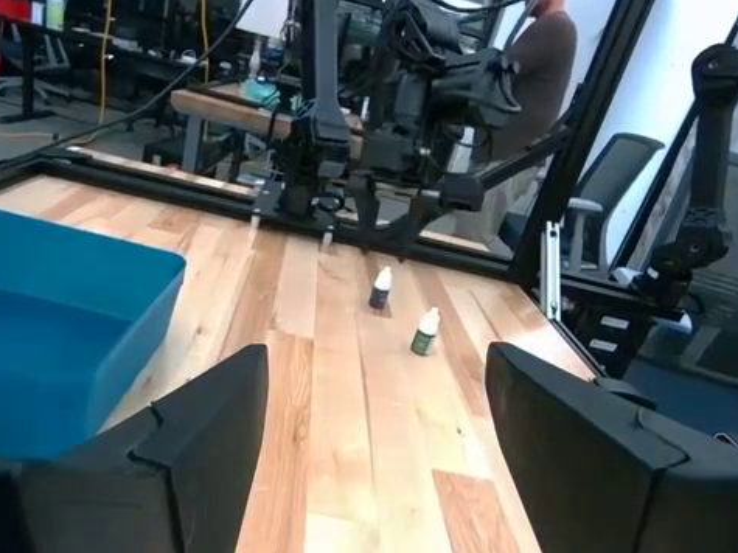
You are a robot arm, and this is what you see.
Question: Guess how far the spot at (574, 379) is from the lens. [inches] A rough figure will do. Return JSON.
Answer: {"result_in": 3}

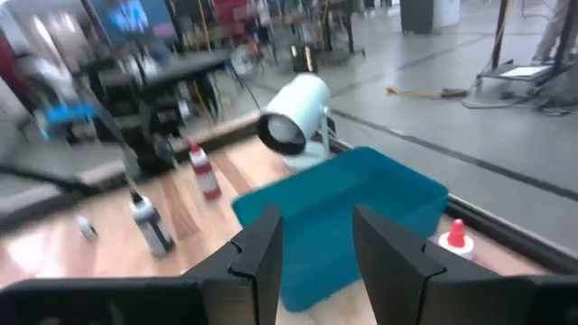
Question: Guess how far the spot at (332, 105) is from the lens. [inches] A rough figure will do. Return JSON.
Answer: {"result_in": 132}

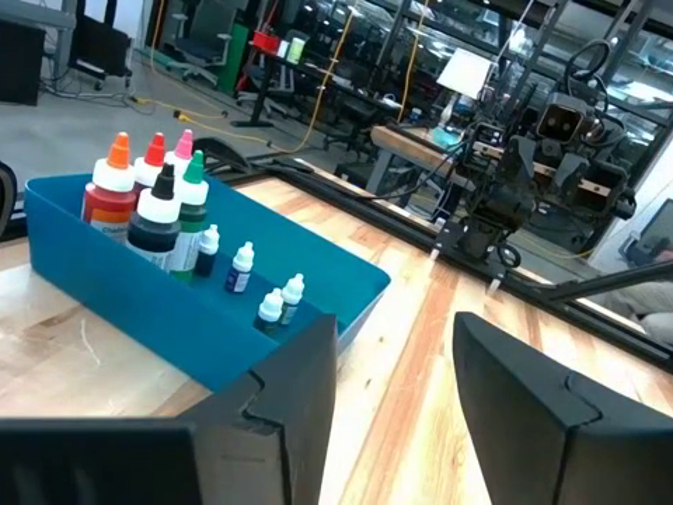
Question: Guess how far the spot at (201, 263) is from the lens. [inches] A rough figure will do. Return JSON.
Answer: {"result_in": 17}

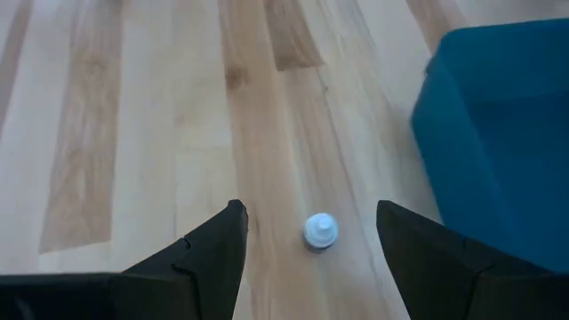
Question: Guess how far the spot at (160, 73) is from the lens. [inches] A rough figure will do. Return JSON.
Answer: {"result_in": 10}

